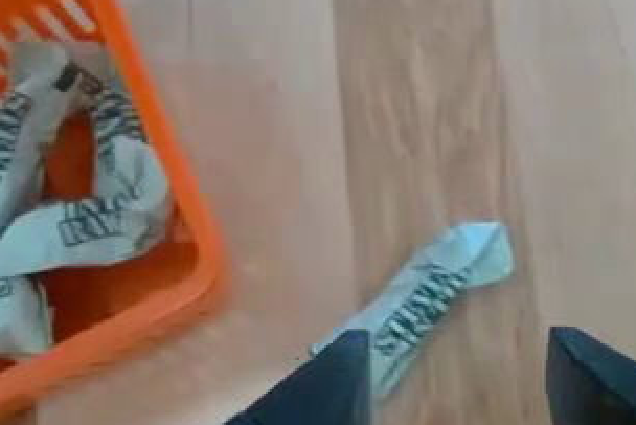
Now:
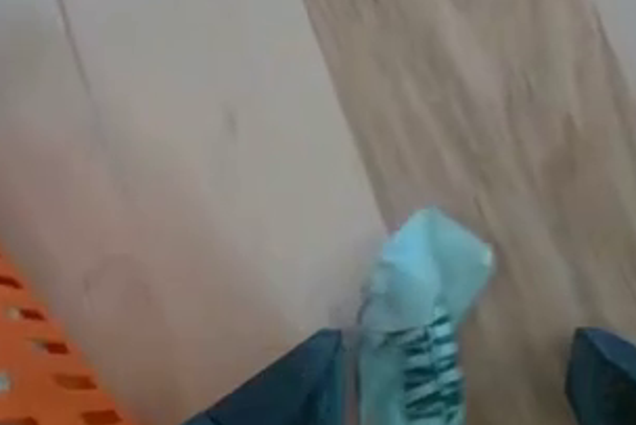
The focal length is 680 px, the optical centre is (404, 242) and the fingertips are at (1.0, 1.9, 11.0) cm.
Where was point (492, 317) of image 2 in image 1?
[392, 229]
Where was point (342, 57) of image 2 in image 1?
[347, 66]
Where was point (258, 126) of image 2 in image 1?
[289, 91]
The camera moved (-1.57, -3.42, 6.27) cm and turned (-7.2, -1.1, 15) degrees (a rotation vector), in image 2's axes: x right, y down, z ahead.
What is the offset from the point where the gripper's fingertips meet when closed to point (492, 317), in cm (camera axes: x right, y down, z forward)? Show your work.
In image 1: (392, 229)
Lens distortion: small
Corrected for the turn = (392, 229) rotated by (7.2, 1.1, -15) degrees = (391, 146)
Parallax in y = 146 - 317 = -171 px
Pixels from centre = 146 - 242 = -96 px
Depth = (focal length × move down - pixels from centre × move ahead) / parallax = (680 × (-3.42) - (-96) × 6.27) / (-171) = (-2325.6 - (-601.92)) / (-171) = -1723.68 / (-171) = 10.1 cm
Right of the camera = (x - centre x) × depth / focal length = (492 - 404) × 10.1 / 680 = 1.3 cm
Down from the camera = (y - centre y) × depth / focal length = (317 - 242) × 10.1 / 680 = 1.1 cm
Offset = (right, down, depth) - fingertips = (1.3, 1.1, 10.1) - (1.0, 1.9, 11.0) = (0.3, -0.8, -0.9) cm
Between the fingers? maybe
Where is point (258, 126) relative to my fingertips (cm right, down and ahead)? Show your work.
In image 1: (289, 91)
Lens distortion: small
Corrected for the turn = (289, 91) rotated by (7.2, 1.1, -15) degrees = (251, 35)
Parallax in y = 35 - 126 = -91 px
Pixels from centre = 35 - 242 = -207 px
Depth = (focal length × move down - pixels from centre × move ahead) / parallax = (680 × (-3.42) - (-207) × 6.27) / (-91) = (-2325.6 - (-1297.89)) / (-91) = -1027.71 / (-91) = 11.3 cm
Right of the camera = (x - centre x) × depth / focal length = (258 - 404) × 11.3 / 680 = -2.4 cm
Down from the camera = (y - centre y) × depth / focal length = (126 - 242) × 11.3 / 680 = -1.9 cm
Offset = (right, down, depth) - fingertips = (-2.4, -1.9, 11.3) - (1.0, 1.9, 11.0) = (-3.4, -3.8, 0.3) cm
Between the fingers? no
